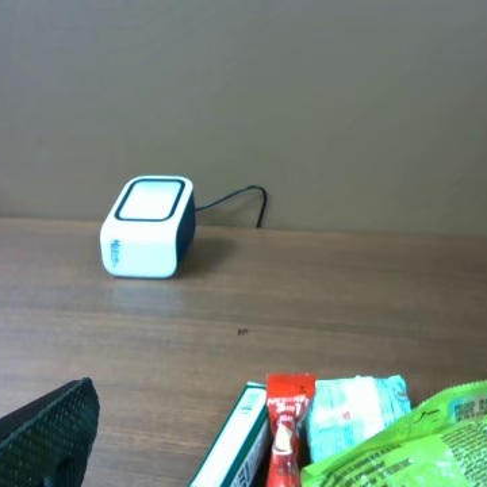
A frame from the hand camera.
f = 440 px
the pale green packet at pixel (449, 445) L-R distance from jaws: 7.4cm right
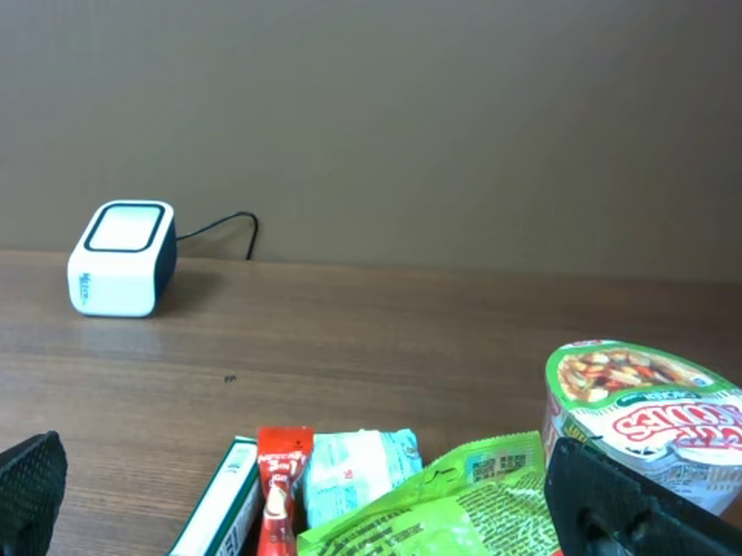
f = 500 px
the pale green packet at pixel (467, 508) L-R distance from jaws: 7.5cm right
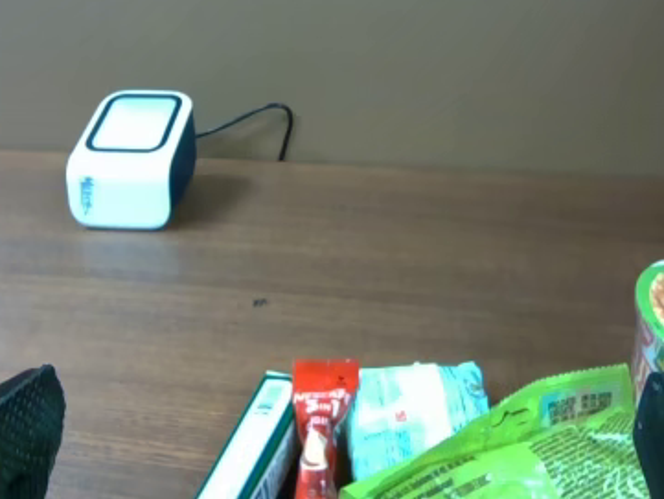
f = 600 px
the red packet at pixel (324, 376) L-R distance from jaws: 1.3cm left
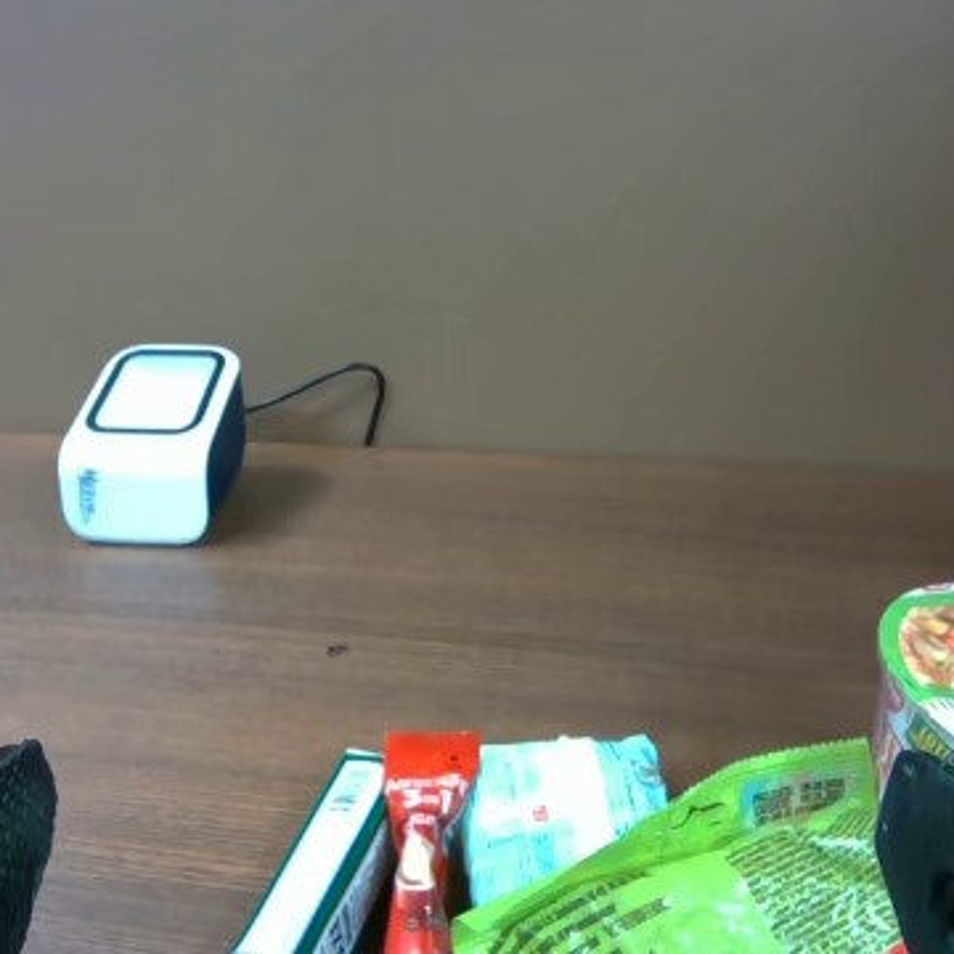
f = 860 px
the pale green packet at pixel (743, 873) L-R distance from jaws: 7.4cm right
